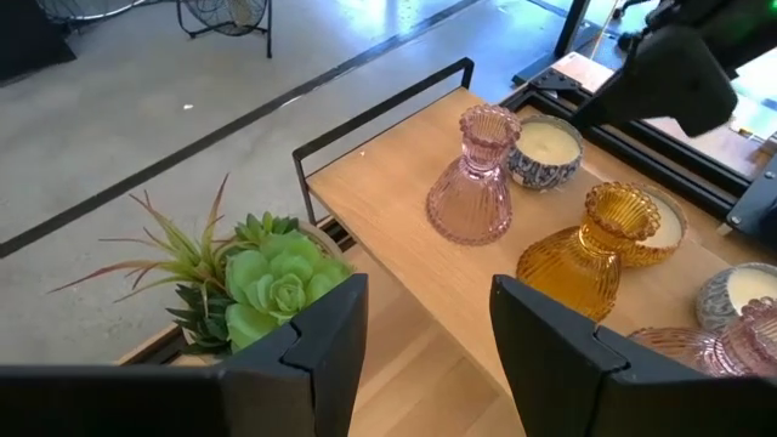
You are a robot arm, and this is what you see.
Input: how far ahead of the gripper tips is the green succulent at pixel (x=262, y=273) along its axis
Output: 15 cm
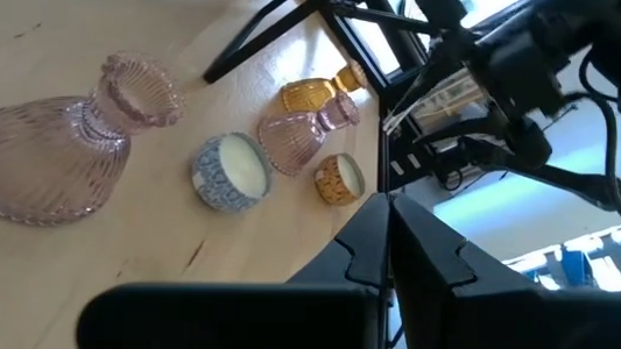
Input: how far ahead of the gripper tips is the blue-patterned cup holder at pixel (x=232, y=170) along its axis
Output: 16 cm
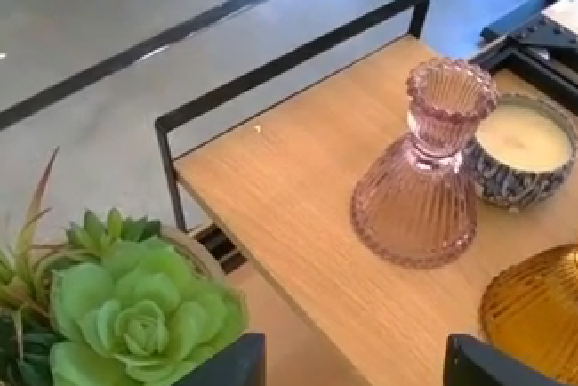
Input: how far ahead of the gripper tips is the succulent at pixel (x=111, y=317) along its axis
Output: 15 cm
